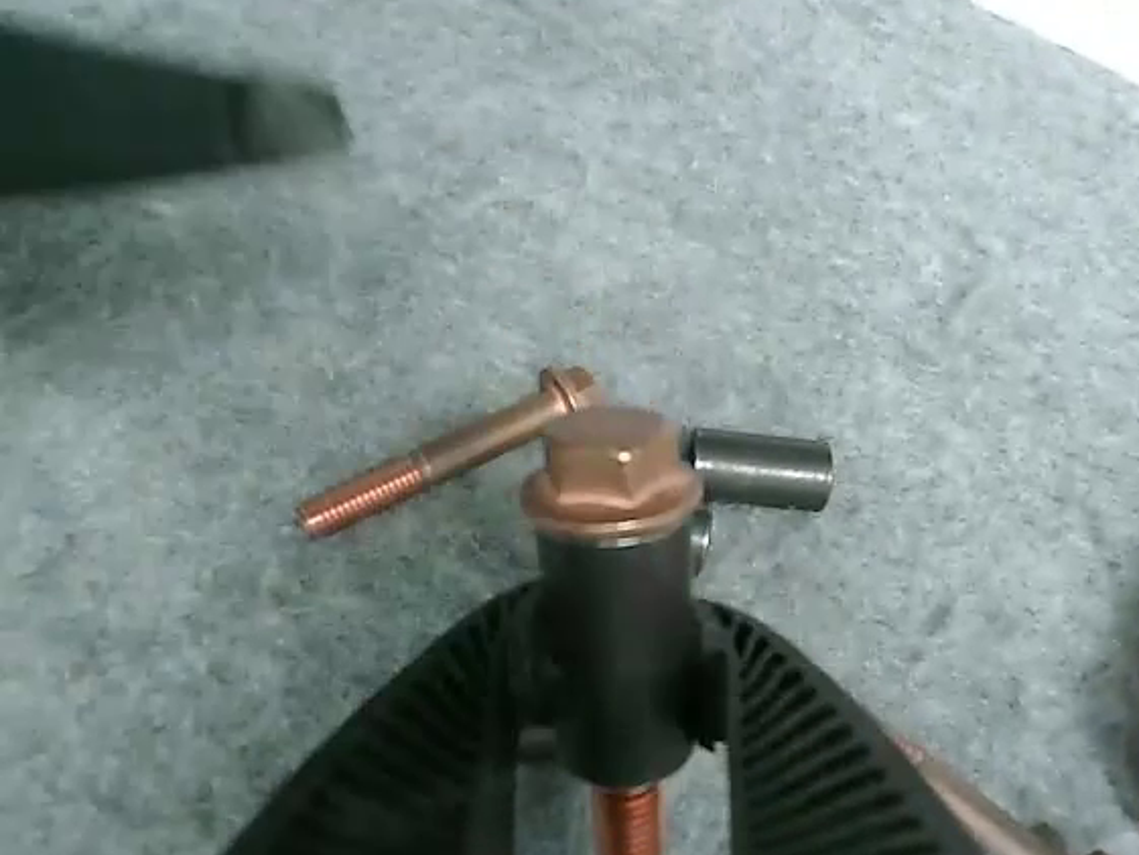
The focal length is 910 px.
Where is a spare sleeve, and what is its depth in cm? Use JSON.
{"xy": [762, 468], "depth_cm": 21.6}
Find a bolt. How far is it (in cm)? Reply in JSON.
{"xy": [599, 468], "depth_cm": 10.6}
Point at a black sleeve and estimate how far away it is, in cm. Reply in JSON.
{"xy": [612, 589], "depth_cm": 10.6}
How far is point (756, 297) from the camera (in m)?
0.27
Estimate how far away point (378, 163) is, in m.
0.28
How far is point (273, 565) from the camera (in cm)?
19.3
